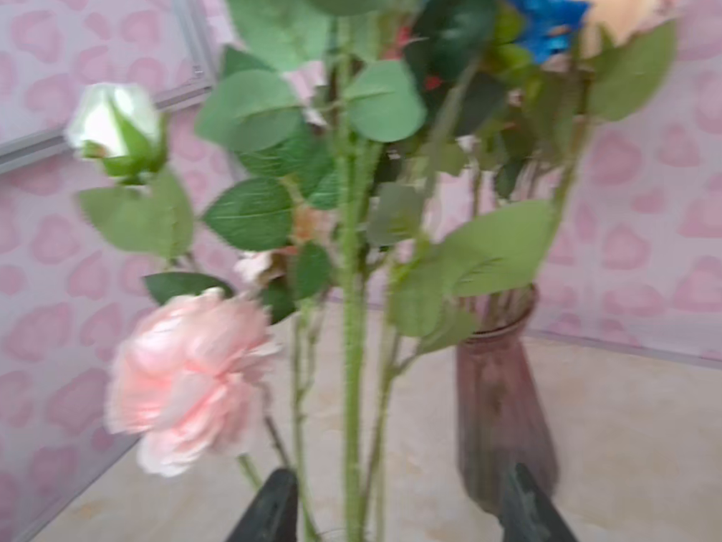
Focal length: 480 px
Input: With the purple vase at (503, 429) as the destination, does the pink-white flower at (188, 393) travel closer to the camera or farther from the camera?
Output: farther
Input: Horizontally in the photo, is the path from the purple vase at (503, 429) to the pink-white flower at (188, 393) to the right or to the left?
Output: left
